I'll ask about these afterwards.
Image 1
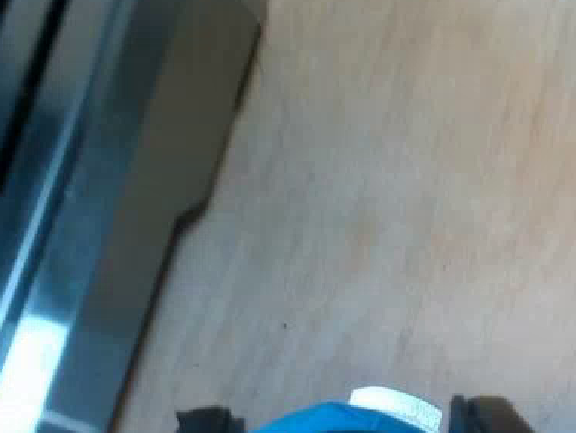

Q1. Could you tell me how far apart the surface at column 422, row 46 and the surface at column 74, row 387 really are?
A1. about 14.6 cm

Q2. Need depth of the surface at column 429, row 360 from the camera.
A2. about 25.6 cm

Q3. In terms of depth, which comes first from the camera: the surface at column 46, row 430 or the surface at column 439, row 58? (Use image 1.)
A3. the surface at column 46, row 430

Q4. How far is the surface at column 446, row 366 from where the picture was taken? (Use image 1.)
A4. about 25.5 cm

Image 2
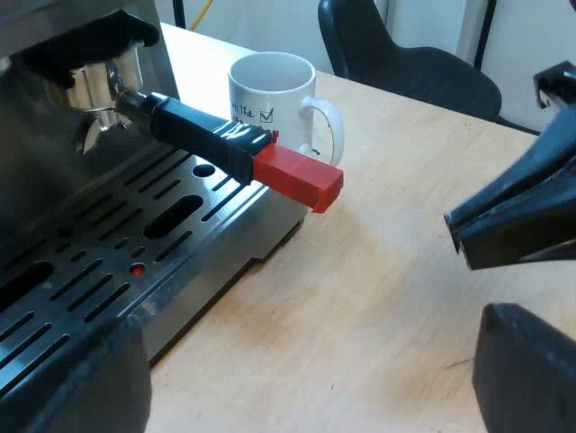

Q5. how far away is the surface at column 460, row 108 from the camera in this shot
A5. about 103.5 cm

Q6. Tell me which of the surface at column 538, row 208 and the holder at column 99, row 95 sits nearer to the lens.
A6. the surface at column 538, row 208

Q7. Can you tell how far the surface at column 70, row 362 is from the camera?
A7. about 9.5 cm

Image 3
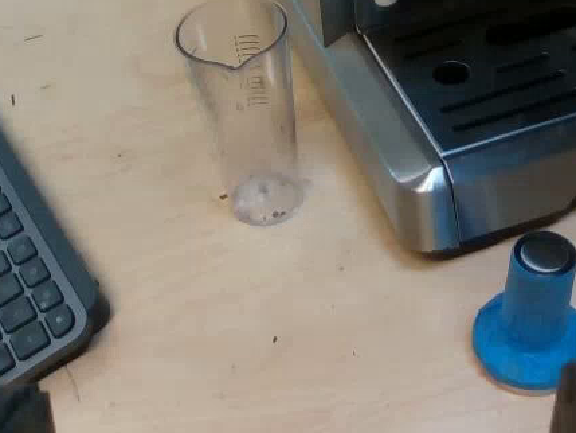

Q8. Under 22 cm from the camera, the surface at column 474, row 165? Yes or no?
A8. no

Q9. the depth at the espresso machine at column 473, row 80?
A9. about 41.9 cm

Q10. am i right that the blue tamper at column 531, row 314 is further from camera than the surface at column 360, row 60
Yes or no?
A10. no

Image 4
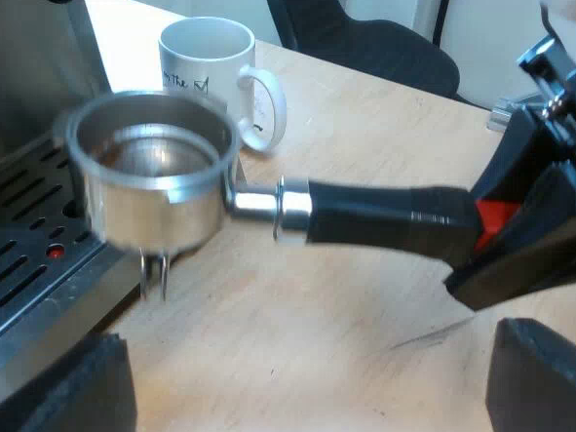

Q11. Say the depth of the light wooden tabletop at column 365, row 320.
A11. about 41.1 cm

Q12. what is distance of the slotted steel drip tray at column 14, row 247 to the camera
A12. about 36.6 cm

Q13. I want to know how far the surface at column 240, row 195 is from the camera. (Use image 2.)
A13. about 42.8 cm

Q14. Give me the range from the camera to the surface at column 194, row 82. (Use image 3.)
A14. about 38.1 cm

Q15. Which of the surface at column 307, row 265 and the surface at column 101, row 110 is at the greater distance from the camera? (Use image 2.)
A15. the surface at column 307, row 265

